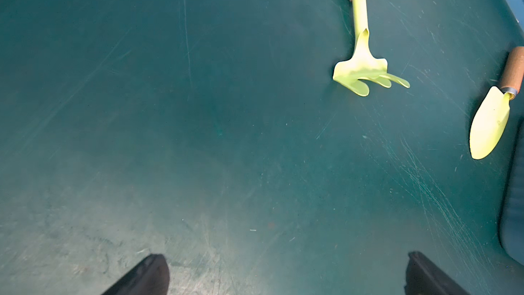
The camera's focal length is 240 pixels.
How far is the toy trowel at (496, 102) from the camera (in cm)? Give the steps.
Actual size ≈ 17.4 cm
Edge pixels: (475, 158), (519, 46)
Apparent size = √((519 - 475)² + (158 - 46)²) = 120 px
Depth = focal length · actual size / apparent size = 240 · 17.4 / 120 = 34.8 cm
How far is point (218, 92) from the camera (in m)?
0.186
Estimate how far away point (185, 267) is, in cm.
17.4
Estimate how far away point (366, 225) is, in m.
0.245
